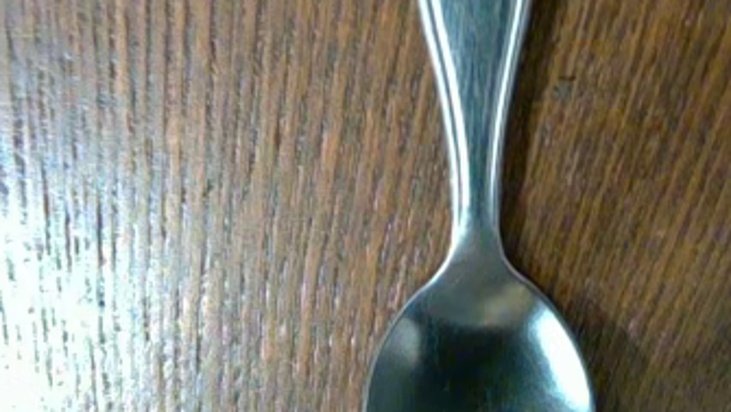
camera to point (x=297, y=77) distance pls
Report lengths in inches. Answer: 3
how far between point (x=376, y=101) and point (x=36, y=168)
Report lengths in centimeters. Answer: 4
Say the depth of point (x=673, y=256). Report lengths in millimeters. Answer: 76
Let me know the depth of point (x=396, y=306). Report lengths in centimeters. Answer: 8
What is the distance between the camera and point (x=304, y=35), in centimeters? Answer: 7
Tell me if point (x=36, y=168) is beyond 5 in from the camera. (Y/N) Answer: N.
